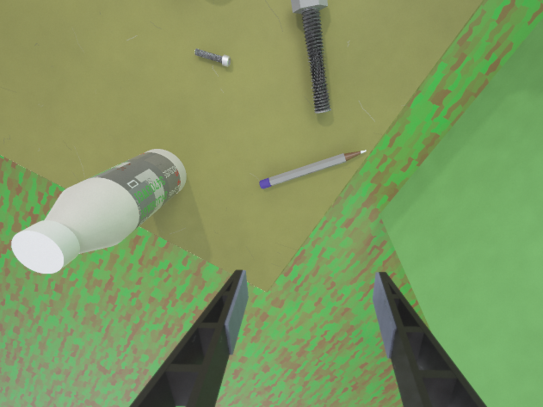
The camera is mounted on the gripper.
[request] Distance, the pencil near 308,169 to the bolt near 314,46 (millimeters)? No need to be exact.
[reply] 109
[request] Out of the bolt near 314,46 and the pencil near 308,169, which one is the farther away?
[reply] pencil
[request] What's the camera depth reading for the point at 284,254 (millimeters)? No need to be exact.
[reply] 350
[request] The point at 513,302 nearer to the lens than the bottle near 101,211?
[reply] No
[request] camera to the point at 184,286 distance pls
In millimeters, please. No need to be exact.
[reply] 1224
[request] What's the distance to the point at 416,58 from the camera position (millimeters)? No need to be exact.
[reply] 248
